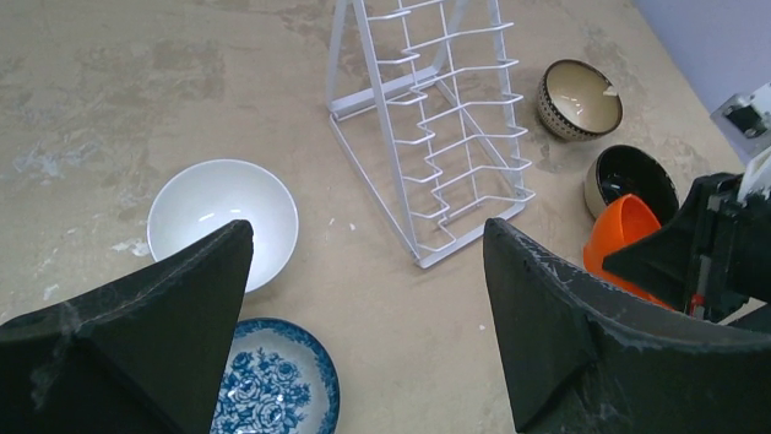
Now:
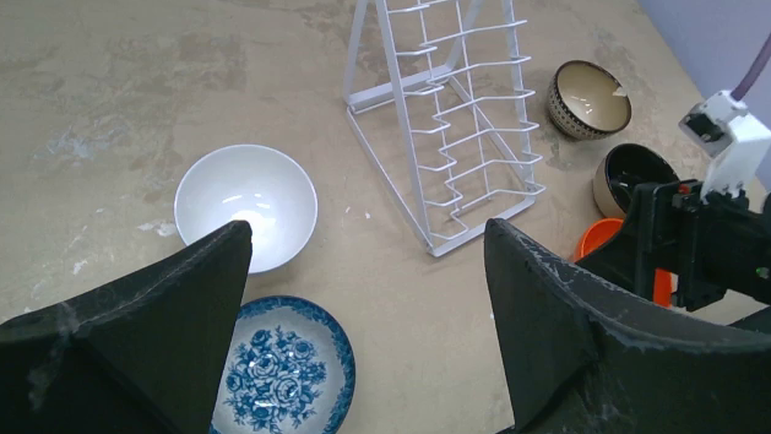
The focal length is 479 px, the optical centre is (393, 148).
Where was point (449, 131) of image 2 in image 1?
[435, 138]
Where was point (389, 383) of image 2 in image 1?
[376, 401]
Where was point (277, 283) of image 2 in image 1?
[260, 301]
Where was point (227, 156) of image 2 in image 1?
[203, 172]
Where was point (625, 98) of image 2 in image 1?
[616, 97]
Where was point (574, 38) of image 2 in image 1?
[563, 35]
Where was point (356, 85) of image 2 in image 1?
[339, 90]
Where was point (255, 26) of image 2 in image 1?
[233, 31]
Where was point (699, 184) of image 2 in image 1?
moved
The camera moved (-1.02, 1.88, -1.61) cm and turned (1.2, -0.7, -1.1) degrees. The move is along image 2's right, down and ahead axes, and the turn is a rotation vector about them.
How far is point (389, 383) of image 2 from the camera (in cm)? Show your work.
In image 1: (376, 401)
Lens distortion: small
With the camera's turn undone = (376, 401) rotated by (-1.2, 0.7, 1.1) degrees = (377, 414)
Shift in y = 414 - 383 = 31 px
Pixels from centre = 414 - 148 = 266 px
Depth = (focal length × move down - pixels from centre × move ahead) / shift = (479 × 1.88 - 266 × (-1.61)) / 31 = (900.52 - (-428.26)) / 31 = 1328.78 / 31 = 42.9 cm
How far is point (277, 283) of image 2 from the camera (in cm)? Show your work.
In image 1: (260, 301)
Lens distortion: small
With the camera's turn undone = (260, 301) rotated by (-1.2, 0.7, 1.1) degrees = (262, 309)
Shift in y = 309 - 283 = 26 px
Pixels from centre = 309 - 148 = 161 px
Depth = (focal length × move down - pixels from centre × move ahead) / shift = (479 × 1.88 - 161 × (-1.61)) / 26 = (900.52 - (-259.21)) / 26 = 1159.73 / 26 = 44.6 cm
